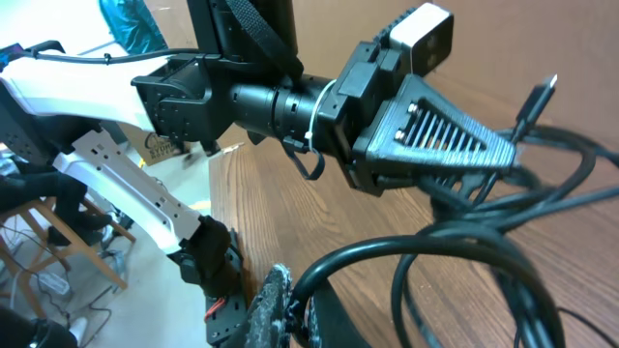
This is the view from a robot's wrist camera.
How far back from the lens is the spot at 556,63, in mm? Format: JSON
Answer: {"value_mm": 644}
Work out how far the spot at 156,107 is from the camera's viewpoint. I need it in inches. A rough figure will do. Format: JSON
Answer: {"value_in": 11}
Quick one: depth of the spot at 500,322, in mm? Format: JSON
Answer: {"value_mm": 410}
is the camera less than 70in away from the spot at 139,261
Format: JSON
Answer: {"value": false}
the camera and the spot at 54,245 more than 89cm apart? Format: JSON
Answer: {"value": true}
